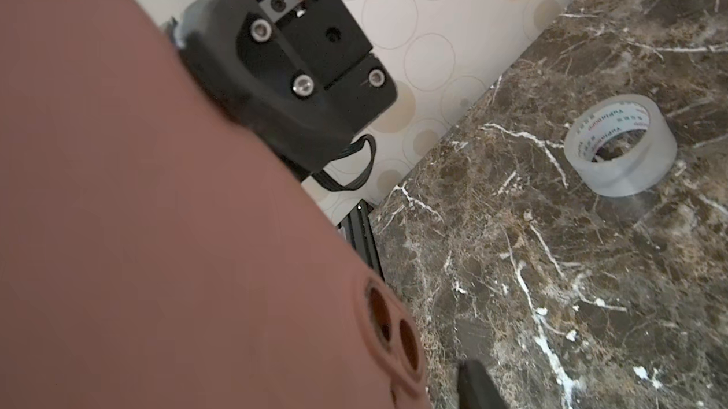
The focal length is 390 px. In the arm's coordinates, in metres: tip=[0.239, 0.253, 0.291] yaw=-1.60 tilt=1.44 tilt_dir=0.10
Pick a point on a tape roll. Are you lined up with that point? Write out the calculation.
Tape roll: at (623, 176)
Spot straight below the gripper: below the picture
Offset right in the picture ≈ 0.067 m
Offset up in the picture ≈ 0.264 m
Picture right, in the arm's axes = (cos(yaw), sin(yaw)) = (cos(-1.60), sin(-1.60)) = (-0.029, -1.000)
Picture up, in the arm's axes = (-sin(yaw), cos(yaw)) = (1.000, -0.029)
Move = offset right × picture right + offset up × picture up = 0.067 × (-0.029, -1.000) + 0.264 × (1.000, -0.029) = (0.262, -0.075) m
Goal = tip + move = (0.239, 0.253) + (0.262, -0.075) = (0.501, 0.178) m
Distance to move = √(0.262² + (-0.075)²) = 0.273 m
Lined up (within 0.02 m)? 0.273 ≥ 0.02, so no
